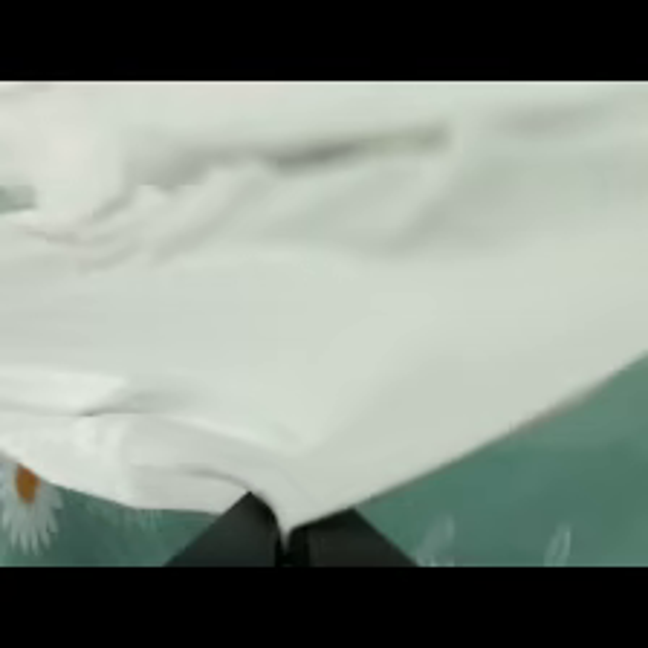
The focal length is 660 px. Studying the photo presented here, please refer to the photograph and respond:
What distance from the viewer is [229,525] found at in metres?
0.151

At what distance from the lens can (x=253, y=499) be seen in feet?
0.555

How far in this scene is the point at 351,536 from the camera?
0.145 m

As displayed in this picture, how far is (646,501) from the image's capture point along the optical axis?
31.0cm

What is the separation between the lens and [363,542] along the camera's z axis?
0.142 metres

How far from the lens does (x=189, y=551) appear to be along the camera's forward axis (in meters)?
0.135
